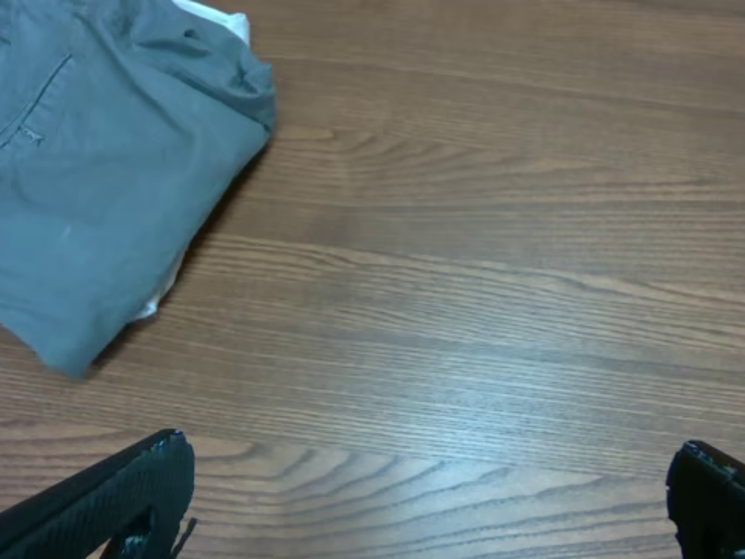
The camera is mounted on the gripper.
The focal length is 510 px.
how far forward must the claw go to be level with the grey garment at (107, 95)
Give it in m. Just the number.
0.317
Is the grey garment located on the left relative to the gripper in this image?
Yes.
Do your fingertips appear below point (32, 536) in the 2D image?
No.
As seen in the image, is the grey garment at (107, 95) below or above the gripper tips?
Above.
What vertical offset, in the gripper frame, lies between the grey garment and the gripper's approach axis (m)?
up 0.033
